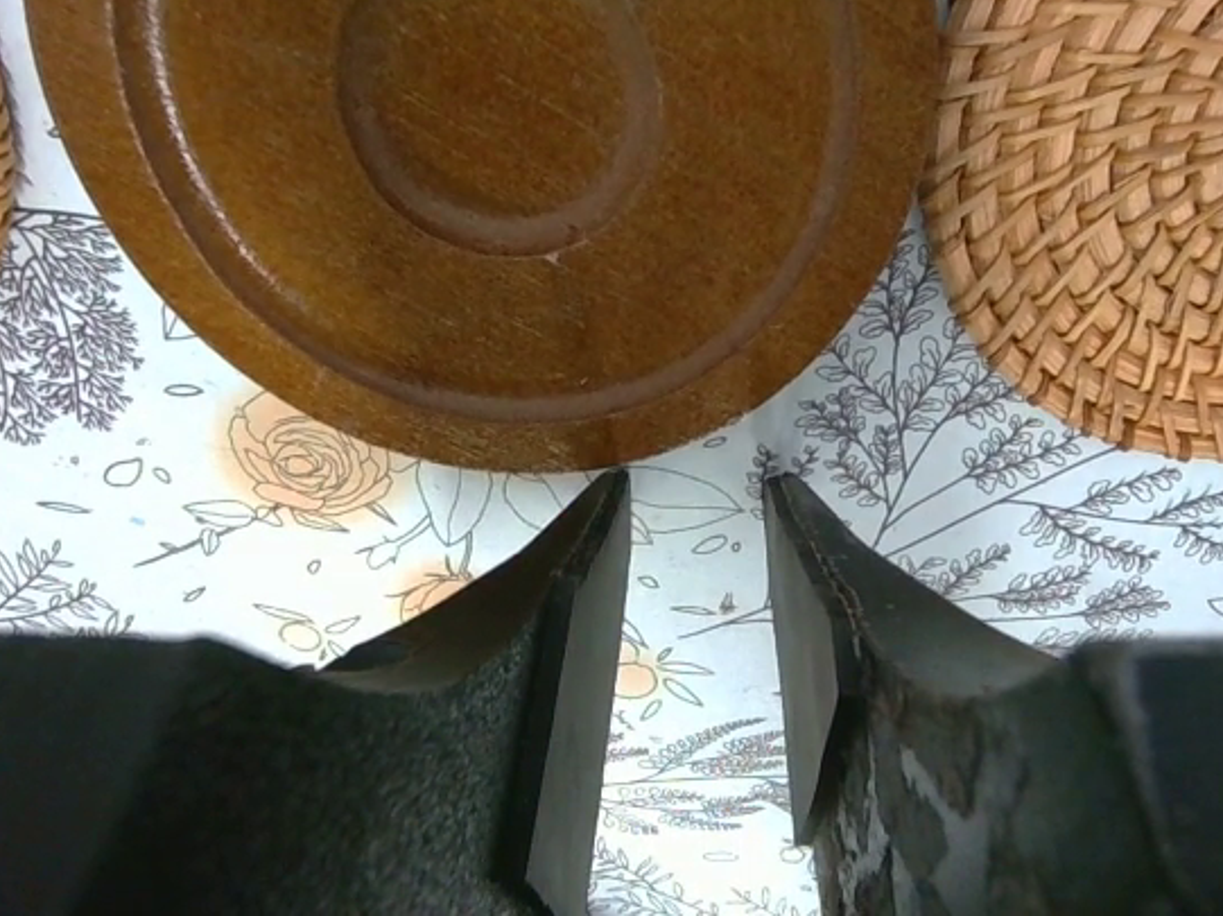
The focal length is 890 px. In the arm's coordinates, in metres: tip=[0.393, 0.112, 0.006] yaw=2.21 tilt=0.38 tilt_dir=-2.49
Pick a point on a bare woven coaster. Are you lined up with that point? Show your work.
Bare woven coaster: pixel (1169, 197)
Spot straight below the gripper: (698, 488)
Offset right in the image ≈ 0.065 m
Offset up in the image ≈ 0.052 m
Image right, in the arm's axes = (cos(yaw), sin(yaw)) = (cos(2.21), sin(2.21)) = (-0.597, 0.803)
Image up, in the arm's axes = (-sin(yaw), cos(yaw)) = (-0.803, -0.597)
Move = offset right · image right + offset up · image up = 0.065 · (-0.597, 0.803) + 0.052 · (-0.803, -0.597) = (-0.081, 0.021) m
Goal = tip + move = (0.393, 0.112) + (-0.081, 0.021) = (0.312, 0.133) m
Distance to move = √((-0.081)² + 0.021²) = 0.084 m
Lined up (within 0.02 m)? 0.084 ≥ 0.02, so no
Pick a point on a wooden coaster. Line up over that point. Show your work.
Wooden coaster: pixel (509, 136)
Spot straight below the gripper: (698, 488)
Offset right in the image ≈ -0.023 m
Offset up in the image ≈ 0.061 m
Image right, in the arm's axes = (cos(yaw), sin(yaw)) = (cos(2.21), sin(2.21)) = (-0.597, 0.803)
Image up, in the arm's axes = (-sin(yaw), cos(yaw)) = (-0.803, -0.597)
Move = offset right · image right + offset up · image up = -0.023 · (-0.597, 0.803) + 0.061 · (-0.803, -0.597) = (-0.035, -0.055) m
Goal = tip + move = (0.393, 0.112) + (-0.035, -0.055) = (0.358, 0.057) m
Distance to move = √((-0.035)² + (-0.055)²) = 0.065 m
Lined up already (within 0.02 m)? 0.065 ≥ 0.02, so no
